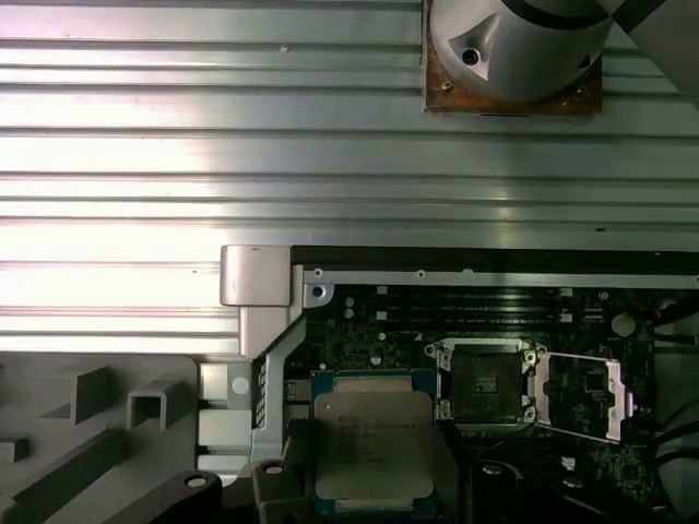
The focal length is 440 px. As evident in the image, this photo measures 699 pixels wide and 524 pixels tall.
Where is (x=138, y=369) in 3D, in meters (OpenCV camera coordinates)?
(-0.180, 0.089, 0.371)

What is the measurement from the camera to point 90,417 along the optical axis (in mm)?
347

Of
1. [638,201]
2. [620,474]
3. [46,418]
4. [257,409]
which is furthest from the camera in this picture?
[638,201]

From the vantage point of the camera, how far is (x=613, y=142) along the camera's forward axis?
38.7 cm

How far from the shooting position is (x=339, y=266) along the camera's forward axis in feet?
0.688

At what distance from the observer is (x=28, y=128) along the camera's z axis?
0.383 meters

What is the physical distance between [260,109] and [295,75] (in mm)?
44

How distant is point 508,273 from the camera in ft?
0.688

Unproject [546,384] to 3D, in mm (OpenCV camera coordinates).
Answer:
(161, 96, 349)

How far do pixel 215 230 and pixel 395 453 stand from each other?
28.2cm

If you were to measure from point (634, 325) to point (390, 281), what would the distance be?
262 millimetres

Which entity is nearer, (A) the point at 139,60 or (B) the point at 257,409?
(B) the point at 257,409

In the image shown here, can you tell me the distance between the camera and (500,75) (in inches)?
13.57

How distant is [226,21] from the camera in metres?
0.388

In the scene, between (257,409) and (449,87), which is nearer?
(257,409)

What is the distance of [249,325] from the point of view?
211mm

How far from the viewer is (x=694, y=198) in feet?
1.267

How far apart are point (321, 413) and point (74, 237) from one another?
333 millimetres

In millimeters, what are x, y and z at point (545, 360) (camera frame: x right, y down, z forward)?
(159, 76, 345)

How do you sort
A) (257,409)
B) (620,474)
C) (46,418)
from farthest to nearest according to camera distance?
(620,474)
(46,418)
(257,409)

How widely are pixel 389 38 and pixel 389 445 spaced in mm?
360

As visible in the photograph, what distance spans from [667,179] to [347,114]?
0.966ft
